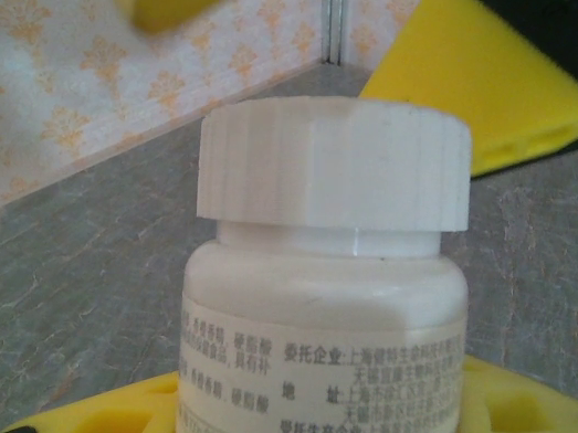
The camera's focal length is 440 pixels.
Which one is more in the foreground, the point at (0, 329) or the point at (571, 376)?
point at (571, 376)
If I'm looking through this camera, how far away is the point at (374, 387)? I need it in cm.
5.0
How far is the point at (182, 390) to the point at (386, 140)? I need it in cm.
4.4
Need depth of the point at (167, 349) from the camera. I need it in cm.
32.4
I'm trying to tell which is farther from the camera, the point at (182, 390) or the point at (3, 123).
point at (3, 123)
